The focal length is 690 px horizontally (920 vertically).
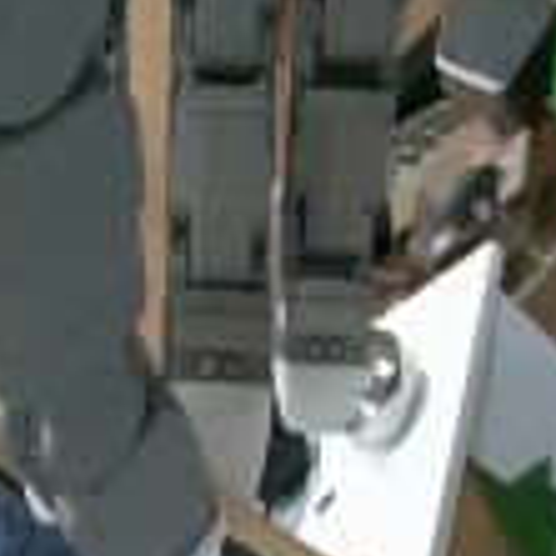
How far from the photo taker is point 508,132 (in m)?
2.34

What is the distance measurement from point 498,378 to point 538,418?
66 mm

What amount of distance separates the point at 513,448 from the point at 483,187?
142.8 cm

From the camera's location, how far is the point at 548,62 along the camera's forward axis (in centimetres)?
221.5

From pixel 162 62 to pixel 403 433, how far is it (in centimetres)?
266.6

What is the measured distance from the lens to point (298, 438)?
0.99 metres

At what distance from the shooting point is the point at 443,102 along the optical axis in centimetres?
249.1

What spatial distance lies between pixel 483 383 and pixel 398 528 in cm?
15.9

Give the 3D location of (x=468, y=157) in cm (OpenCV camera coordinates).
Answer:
(60.4, -29.3, 228.8)

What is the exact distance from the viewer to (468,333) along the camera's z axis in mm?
791

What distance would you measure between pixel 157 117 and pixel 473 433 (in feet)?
8.51

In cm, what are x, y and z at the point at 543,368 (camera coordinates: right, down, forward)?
(30.4, 7.8, 83.9)

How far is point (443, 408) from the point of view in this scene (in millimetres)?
763

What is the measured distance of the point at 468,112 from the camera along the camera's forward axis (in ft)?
8.06

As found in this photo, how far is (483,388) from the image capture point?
78.9cm

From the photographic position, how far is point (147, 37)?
322.7 centimetres

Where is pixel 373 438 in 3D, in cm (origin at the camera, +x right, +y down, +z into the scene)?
(10.6, 13.7, 80.6)
